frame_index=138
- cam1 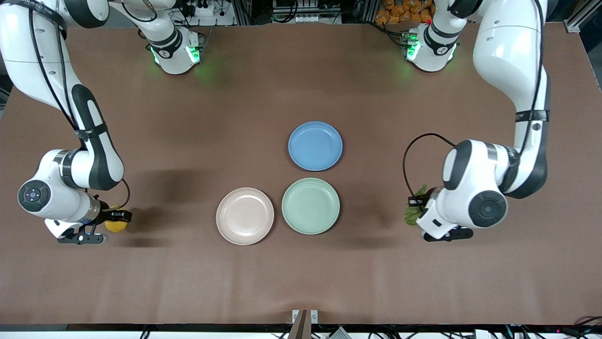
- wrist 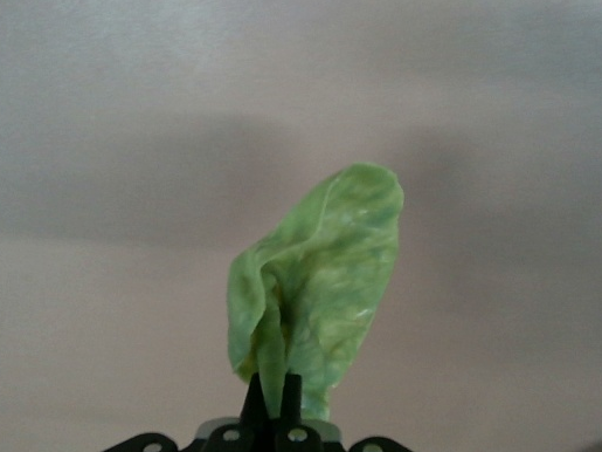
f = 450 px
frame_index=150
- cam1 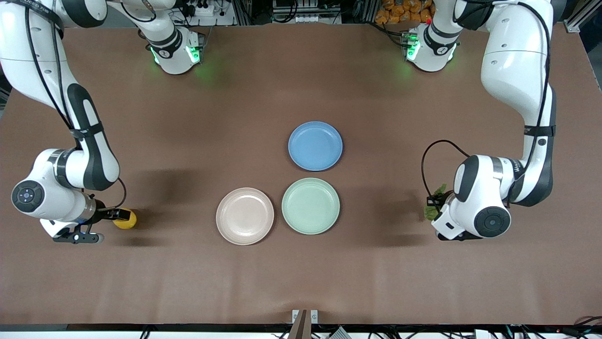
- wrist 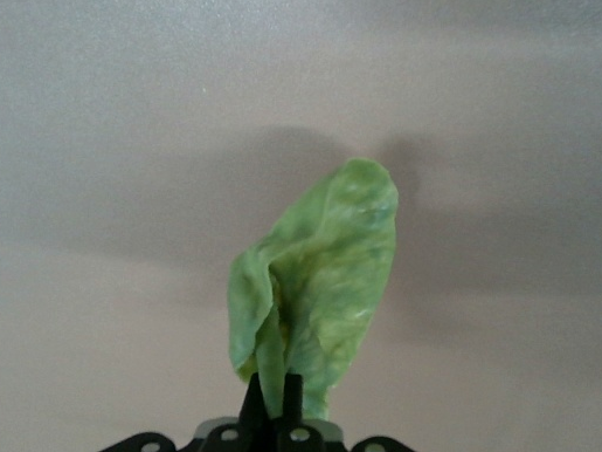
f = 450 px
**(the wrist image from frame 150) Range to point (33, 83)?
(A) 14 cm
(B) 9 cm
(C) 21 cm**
(C) 21 cm

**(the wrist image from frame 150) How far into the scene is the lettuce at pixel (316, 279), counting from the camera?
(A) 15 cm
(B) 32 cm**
(A) 15 cm

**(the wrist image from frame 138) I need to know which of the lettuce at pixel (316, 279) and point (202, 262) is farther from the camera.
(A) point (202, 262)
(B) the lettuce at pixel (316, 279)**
(A) point (202, 262)

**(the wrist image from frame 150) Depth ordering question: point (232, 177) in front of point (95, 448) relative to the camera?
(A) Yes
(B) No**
(A) Yes

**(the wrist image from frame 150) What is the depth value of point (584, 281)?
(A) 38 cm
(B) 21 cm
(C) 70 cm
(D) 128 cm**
(B) 21 cm

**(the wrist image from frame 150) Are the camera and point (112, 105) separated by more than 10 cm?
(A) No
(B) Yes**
(B) Yes

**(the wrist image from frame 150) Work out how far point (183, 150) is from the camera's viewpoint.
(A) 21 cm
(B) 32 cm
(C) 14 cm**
(A) 21 cm

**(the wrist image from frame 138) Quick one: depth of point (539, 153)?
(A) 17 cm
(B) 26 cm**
(B) 26 cm

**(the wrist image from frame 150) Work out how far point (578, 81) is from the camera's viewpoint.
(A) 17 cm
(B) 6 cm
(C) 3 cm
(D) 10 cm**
(A) 17 cm

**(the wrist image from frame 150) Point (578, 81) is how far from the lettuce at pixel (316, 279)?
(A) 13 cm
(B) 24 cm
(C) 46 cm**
(A) 13 cm

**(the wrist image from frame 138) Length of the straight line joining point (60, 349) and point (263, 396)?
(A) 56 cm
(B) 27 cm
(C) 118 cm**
(B) 27 cm

